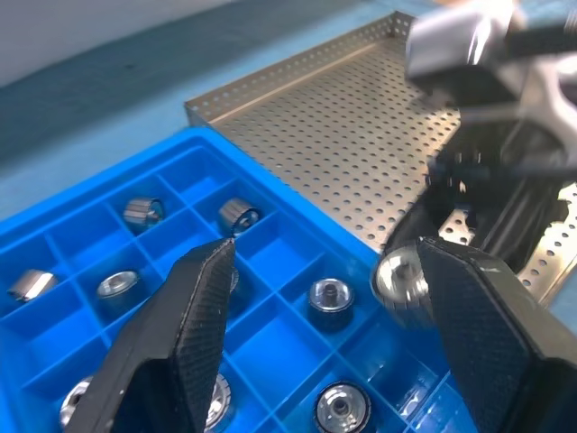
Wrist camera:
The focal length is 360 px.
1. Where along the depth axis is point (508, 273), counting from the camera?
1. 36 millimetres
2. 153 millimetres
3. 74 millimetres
3. 74 millimetres
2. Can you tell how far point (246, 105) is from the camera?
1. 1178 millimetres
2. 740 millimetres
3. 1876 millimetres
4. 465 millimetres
4. 465 millimetres
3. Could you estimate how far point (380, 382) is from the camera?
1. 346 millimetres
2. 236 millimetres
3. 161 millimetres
2. 236 millimetres
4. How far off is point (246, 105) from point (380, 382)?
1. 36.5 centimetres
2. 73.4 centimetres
1. 36.5 centimetres
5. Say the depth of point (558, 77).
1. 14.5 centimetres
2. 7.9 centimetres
1. 14.5 centimetres
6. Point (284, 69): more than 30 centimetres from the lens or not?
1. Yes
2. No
1. Yes
